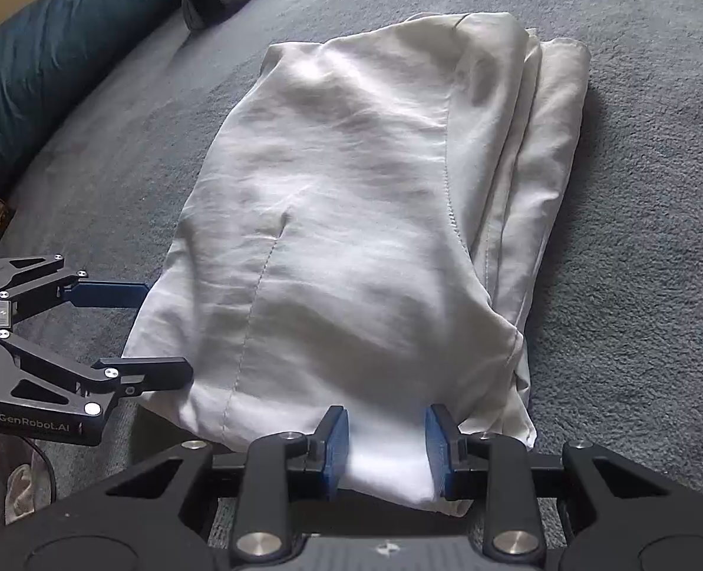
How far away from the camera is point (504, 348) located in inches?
6.16

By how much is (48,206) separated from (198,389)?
0.476 m

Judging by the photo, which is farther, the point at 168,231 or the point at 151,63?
the point at 151,63

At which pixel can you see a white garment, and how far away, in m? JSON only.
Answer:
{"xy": [357, 215], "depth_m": 0.213}

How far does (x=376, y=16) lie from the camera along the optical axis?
0.358 meters

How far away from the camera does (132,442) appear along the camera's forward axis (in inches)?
8.96

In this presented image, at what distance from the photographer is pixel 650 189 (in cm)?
17.1

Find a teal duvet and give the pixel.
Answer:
(39, 44)

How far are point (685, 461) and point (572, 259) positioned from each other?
0.322ft

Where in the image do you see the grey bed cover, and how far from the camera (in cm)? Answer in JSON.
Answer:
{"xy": [687, 203], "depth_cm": 16.0}

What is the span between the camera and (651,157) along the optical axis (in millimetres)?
179

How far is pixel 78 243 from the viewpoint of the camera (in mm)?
381

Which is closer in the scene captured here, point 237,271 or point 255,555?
point 255,555

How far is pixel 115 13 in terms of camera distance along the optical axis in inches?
27.23

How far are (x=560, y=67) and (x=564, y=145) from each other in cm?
5.5

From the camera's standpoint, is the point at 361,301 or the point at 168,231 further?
the point at 168,231

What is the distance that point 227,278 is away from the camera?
22.6 cm

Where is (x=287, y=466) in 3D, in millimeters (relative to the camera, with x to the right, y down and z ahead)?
(-13, 37, 84)

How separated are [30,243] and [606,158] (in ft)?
2.041

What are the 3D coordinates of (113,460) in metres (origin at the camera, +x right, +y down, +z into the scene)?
(-0.150, 0.105, 0.229)
